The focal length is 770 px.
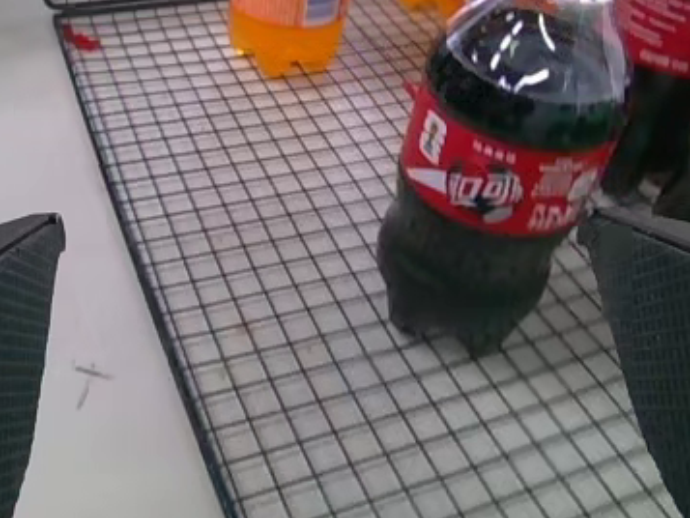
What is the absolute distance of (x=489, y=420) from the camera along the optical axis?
0.273 metres

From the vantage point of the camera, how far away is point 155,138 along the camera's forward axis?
1.144ft

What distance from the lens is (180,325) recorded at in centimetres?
27.7

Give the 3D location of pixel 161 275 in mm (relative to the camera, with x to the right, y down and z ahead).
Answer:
(-71, 6, 292)

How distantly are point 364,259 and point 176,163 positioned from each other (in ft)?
0.316

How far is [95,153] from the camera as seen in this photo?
1.096 ft

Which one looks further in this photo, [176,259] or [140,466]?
[176,259]

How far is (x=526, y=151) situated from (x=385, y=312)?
9.8 centimetres

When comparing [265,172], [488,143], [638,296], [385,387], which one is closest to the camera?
[638,296]

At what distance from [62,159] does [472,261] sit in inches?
7.38

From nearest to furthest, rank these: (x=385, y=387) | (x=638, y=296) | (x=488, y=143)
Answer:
(x=638, y=296), (x=488, y=143), (x=385, y=387)

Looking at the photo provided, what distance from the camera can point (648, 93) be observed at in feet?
1.053

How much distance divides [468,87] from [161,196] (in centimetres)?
15.4

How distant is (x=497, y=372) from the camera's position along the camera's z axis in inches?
11.33

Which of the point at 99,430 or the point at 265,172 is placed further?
the point at 265,172

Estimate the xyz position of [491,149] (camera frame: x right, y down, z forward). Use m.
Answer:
(0.042, -0.032, 0.225)

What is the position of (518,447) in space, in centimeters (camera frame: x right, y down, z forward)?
(5.7, 6.2, 26.7)

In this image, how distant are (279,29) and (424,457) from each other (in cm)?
22.0

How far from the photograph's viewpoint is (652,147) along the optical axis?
0.341 meters

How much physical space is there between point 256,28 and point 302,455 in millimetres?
221

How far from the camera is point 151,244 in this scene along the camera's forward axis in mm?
302

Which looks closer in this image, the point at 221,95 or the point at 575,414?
the point at 575,414

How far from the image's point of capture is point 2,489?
2.99 inches
